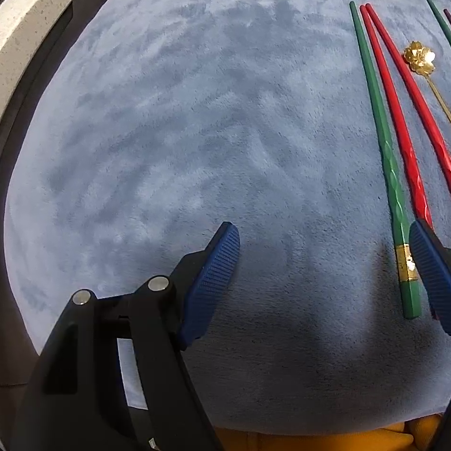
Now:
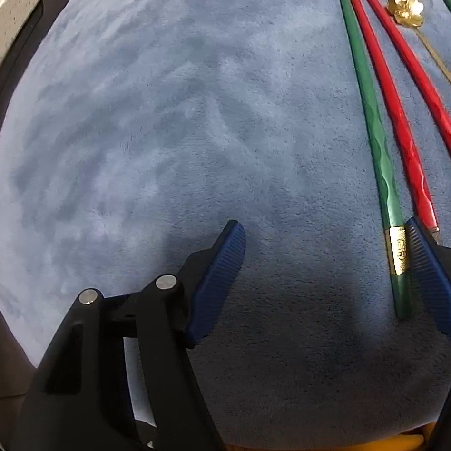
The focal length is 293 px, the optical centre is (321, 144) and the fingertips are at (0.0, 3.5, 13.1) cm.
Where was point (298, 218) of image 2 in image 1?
[325, 234]
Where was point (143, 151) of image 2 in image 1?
[188, 168]
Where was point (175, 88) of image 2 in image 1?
[219, 115]
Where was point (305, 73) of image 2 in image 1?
[333, 113]
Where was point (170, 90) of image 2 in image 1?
[214, 116]
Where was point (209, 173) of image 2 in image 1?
[249, 192]
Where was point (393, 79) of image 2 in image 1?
[406, 122]
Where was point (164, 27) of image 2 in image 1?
[206, 55]
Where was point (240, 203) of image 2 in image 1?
[276, 218]
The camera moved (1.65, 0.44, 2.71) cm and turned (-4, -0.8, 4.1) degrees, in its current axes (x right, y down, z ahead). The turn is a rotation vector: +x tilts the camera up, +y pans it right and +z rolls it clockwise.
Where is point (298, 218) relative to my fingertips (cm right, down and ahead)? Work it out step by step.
Match in image 1: (325, 234)
Lens distortion: small
Without the rotation = (325, 234) rotated by (4, 0.8, -4.1) degrees = (335, 211)
Disparity in x = 335 - 298 = 37 px
Pixels from centre = 335 - 321 = 14 px
Depth = (focal length · move right - pixels from centre · move ahead) / disparity = (293 · 1.65 - 14 · 2.71) / 37 = (483.45 - 37.94) / 37 = 445.51 / 37 = 12.0 cm
Right of the camera = (x - centre x) · depth / focal length = (298 - 321) · 12.0 / 293 = -0.9 cm
Down from the camera = (y - centre y) · depth / focal length = (218 - 144) · 12.0 / 293 = 3.0 cm
From the fingertips = (right, down, depth) - fingertips = (-0.9, 3.0, 12.0) - (0.0, 3.5, 13.1) = (-0.9, -0.5, -1.1) cm
Would the fingertips close on that exact spot? yes
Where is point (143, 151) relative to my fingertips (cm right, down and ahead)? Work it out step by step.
Match in image 1: (188, 168)
Lens distortion: too large to triangulate
Depth by eye ≈ 12.3 cm
Right of the camera ≈ -8.6 cm
Down from the camera ≈ 0.3 cm
From the fingertips = (right, down, depth) - fingertips = (-8.6, 0.3, 12.3) - (0.0, 3.5, 13.1) = (-8.6, -3.2, -0.8) cm
Would the fingertips close on that exact spot? no
